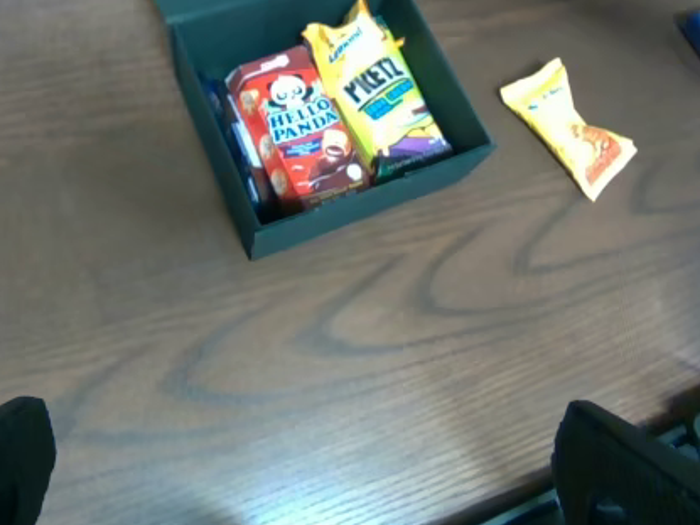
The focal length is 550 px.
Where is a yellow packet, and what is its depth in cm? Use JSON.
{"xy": [592, 151], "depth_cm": 49.6}
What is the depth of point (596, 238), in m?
0.494
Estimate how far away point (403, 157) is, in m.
0.453
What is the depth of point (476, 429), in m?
0.432
